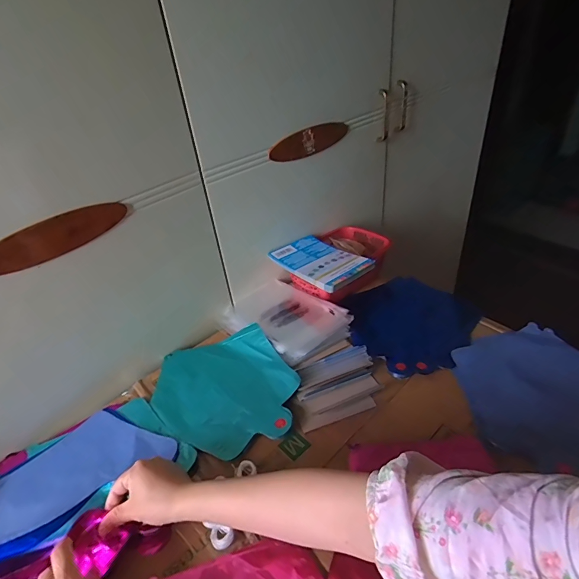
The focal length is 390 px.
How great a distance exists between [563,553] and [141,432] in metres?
0.506

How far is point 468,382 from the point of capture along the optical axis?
1.951ft

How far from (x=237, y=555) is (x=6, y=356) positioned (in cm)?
44.2

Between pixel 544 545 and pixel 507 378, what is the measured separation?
407 millimetres

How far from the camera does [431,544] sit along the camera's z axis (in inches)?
11.24

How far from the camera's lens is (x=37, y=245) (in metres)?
0.488

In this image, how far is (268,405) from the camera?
1.898 feet

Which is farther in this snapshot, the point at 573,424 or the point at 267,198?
the point at 267,198

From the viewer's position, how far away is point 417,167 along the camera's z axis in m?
0.874

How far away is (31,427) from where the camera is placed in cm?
58.9

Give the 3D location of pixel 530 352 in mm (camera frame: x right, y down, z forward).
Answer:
(406, 106, 652)

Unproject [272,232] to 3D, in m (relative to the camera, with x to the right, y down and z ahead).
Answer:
(-0.036, -0.119, 0.806)

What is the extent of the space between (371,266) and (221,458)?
41.9 cm

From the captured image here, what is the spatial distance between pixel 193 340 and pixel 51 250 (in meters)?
0.304

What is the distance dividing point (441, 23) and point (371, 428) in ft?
1.838

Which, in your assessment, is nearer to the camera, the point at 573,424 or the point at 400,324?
the point at 573,424

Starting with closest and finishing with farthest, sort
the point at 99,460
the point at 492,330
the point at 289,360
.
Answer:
1. the point at 99,460
2. the point at 289,360
3. the point at 492,330

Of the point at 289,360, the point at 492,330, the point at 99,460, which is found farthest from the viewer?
the point at 492,330

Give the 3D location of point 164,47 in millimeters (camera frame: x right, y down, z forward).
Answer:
(-169, -327, 523)

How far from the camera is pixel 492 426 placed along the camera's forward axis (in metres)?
0.540

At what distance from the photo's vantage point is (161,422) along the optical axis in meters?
0.577

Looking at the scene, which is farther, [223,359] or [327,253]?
[327,253]

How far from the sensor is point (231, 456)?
0.521 metres
